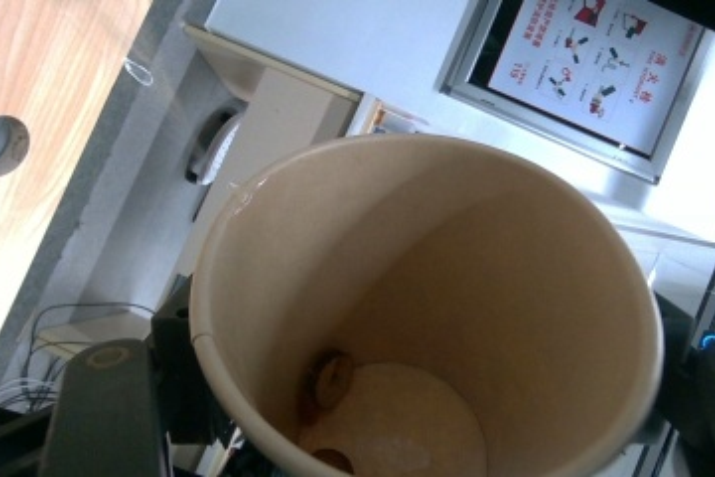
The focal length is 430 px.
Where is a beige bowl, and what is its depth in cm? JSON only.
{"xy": [406, 253], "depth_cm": 12.4}
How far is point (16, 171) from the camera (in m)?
0.355
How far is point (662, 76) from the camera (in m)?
1.419
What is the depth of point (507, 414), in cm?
11.1
